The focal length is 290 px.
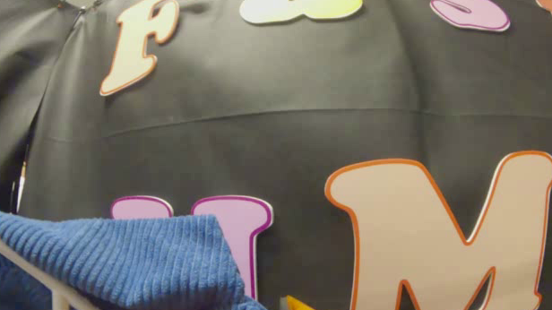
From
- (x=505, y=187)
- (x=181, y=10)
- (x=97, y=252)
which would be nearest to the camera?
(x=97, y=252)

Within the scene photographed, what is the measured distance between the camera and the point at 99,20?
0.679 m

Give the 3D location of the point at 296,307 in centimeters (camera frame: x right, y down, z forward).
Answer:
(1.1, 8.3, 12.0)

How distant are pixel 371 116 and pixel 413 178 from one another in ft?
0.385

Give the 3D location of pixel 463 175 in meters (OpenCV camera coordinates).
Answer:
(0.253, 0.024, 0.325)

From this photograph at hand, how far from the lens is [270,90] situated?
0.428 metres

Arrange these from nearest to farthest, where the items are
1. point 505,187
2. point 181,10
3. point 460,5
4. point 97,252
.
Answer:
point 97,252
point 505,187
point 460,5
point 181,10

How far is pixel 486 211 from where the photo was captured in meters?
0.300

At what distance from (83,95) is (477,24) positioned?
0.873 metres

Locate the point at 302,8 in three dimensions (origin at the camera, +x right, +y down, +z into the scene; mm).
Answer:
(53, -317, 480)

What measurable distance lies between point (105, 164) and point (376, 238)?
18.92 inches

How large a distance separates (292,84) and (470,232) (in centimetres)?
34.7

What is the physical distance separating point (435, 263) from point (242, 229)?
0.260m

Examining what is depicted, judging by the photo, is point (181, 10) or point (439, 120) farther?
point (181, 10)

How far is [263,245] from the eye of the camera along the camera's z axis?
0.360 metres

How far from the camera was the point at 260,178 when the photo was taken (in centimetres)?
38.8

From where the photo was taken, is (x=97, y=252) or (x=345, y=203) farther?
(x=345, y=203)

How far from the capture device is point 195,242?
124mm

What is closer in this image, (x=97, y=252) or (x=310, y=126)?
(x=97, y=252)

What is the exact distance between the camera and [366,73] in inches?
15.93

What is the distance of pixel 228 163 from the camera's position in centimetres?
40.7

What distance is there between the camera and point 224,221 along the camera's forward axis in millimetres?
377

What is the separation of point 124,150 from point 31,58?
1.683ft
